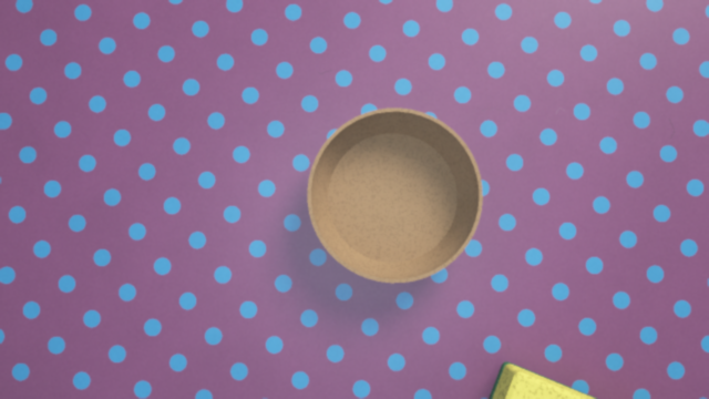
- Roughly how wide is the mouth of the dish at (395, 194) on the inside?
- Around 9.0 cm
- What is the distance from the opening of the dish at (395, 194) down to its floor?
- Around 2.2 cm
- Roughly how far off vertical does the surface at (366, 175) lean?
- Around 90 degrees
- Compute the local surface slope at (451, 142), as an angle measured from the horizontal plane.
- Around 72 degrees
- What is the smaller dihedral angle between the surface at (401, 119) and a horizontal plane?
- Around 72 degrees
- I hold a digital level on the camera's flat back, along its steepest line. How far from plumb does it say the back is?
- Around 86 degrees
